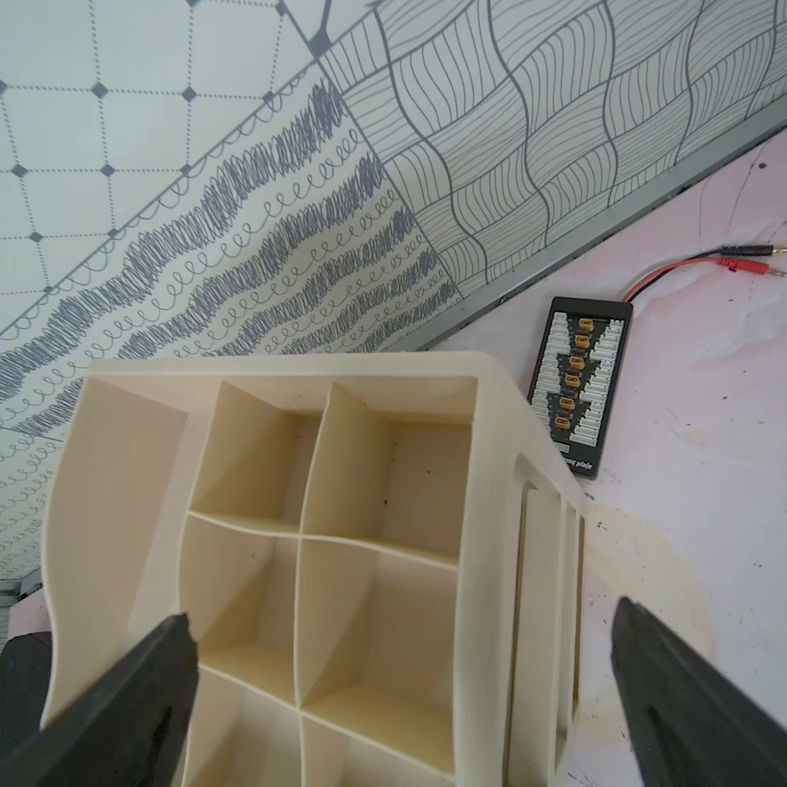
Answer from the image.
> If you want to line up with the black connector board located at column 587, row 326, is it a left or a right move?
right
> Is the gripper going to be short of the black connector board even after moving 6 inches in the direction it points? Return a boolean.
True
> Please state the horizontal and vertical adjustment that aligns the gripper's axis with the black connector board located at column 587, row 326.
6.3 inches to the right; 1.6 inches down
